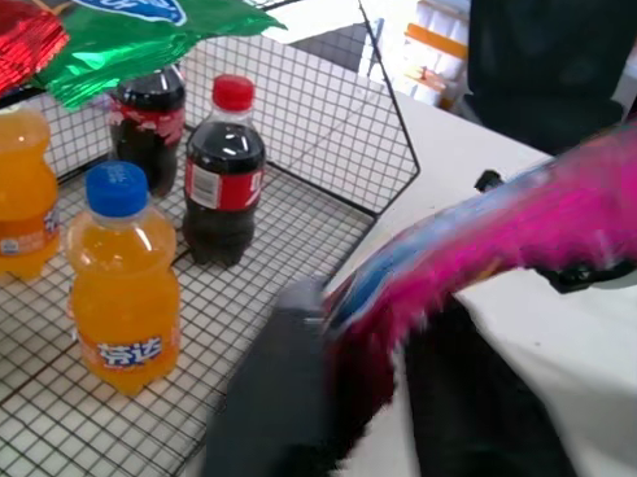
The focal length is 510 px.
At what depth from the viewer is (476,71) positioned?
4.383ft

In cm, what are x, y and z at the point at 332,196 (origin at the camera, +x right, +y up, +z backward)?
(1.4, 4.3, -52.1)

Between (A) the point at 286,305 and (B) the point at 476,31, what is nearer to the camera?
(A) the point at 286,305

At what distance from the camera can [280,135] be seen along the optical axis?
0.592 metres

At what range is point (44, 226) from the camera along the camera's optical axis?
0.344 metres

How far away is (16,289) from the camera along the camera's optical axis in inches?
14.17

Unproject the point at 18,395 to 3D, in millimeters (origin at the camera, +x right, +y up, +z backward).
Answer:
(-185, -97, -305)

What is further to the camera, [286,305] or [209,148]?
[209,148]

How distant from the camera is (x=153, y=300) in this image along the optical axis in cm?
27.6

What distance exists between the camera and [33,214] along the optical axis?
33.2 centimetres

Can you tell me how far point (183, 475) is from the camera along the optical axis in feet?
0.960

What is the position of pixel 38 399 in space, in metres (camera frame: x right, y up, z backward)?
(-0.173, -0.100, -0.306)

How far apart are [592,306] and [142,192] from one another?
1.406ft

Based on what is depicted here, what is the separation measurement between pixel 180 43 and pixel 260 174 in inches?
6.63

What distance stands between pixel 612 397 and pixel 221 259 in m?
0.333

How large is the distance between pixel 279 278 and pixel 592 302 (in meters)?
0.304

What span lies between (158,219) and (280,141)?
333mm

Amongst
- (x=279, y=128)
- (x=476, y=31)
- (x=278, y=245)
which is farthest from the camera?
(x=476, y=31)

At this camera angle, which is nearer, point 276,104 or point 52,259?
point 52,259

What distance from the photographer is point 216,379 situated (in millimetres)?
344

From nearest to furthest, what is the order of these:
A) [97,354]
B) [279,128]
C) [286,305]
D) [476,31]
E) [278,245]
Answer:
[286,305]
[97,354]
[278,245]
[279,128]
[476,31]

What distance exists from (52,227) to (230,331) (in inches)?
5.72

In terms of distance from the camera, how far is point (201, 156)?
35.3cm
